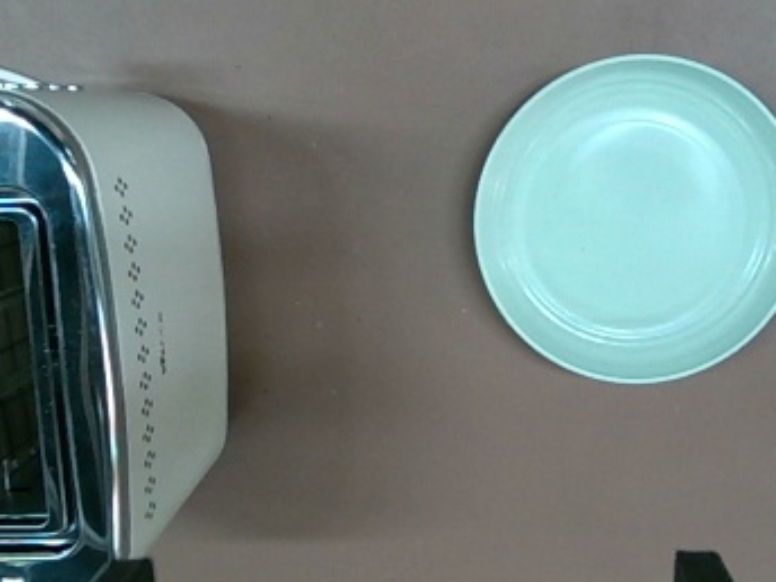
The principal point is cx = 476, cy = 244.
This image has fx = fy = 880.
Query: Estimate the position of the toaster with respect to the gripper's fingertips: three numbers x, y, z in centimetres, camera axes x right, y down, z forward.
Result: [-16.8, -7.6, 20.1]
